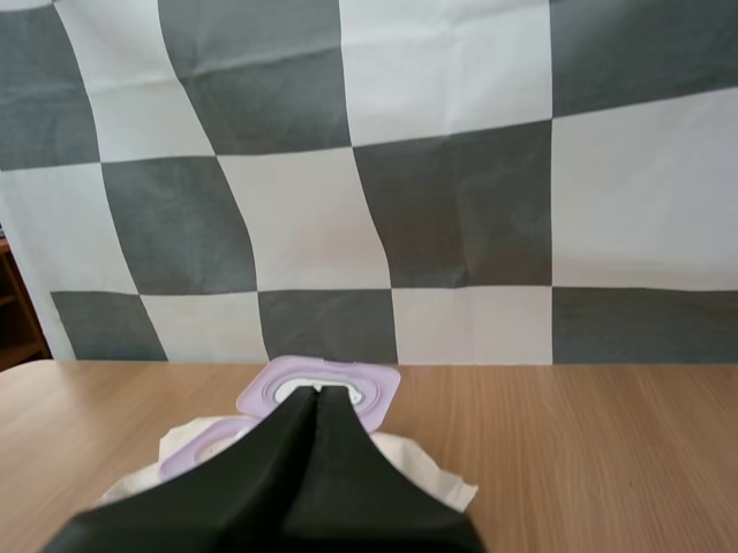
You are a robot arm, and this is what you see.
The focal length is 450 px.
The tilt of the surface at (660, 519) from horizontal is 0°.
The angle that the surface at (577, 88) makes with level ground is 90°.
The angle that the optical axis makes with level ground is 19°.
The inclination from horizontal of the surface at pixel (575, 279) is 72°.
